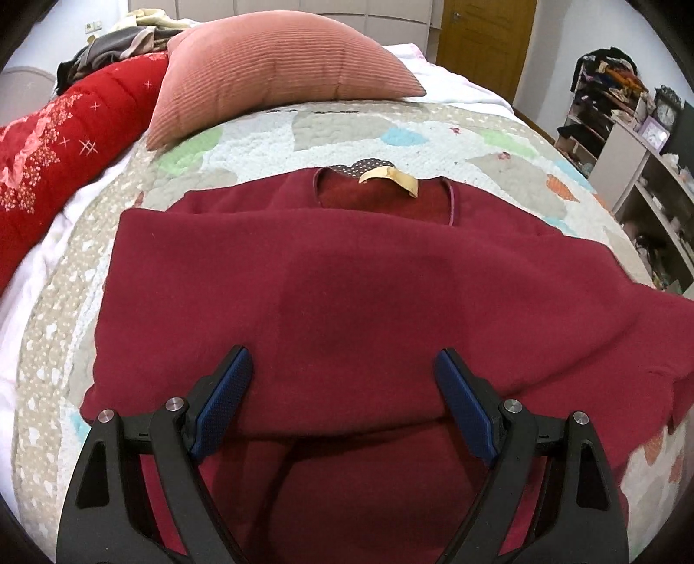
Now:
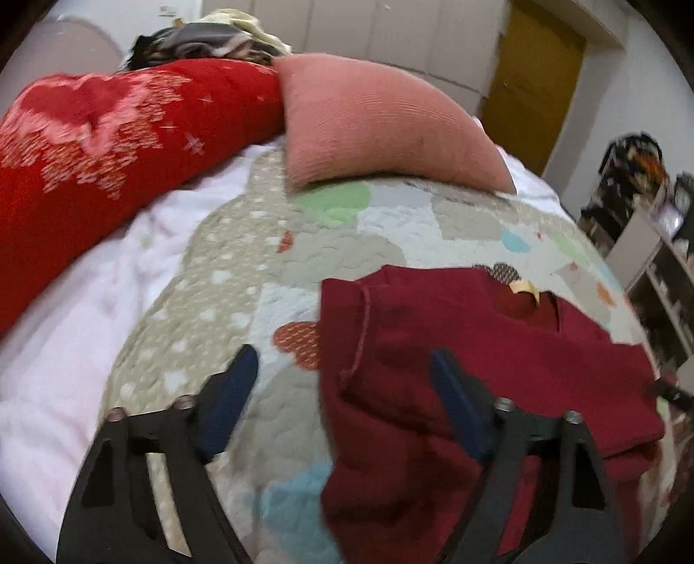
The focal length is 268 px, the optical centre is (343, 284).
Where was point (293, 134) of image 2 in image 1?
[156, 105]
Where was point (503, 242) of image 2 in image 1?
[385, 138]
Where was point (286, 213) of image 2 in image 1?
[145, 176]
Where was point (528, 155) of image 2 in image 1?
[494, 81]
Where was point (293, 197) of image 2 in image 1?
[156, 160]
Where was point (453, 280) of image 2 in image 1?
[265, 186]
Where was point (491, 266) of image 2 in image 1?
[351, 164]
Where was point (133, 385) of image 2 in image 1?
[33, 340]
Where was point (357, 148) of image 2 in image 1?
[201, 96]
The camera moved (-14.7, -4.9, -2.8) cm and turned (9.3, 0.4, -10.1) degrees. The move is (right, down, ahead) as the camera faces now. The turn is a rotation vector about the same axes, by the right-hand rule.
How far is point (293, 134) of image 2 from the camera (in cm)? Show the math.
In image 1: (156, 105)
Lens distortion: too large to triangulate
Depth: about 29.9 cm
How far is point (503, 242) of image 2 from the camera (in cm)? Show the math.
In image 1: (385, 138)
Lens distortion: too large to triangulate
Depth: about 31.1 cm
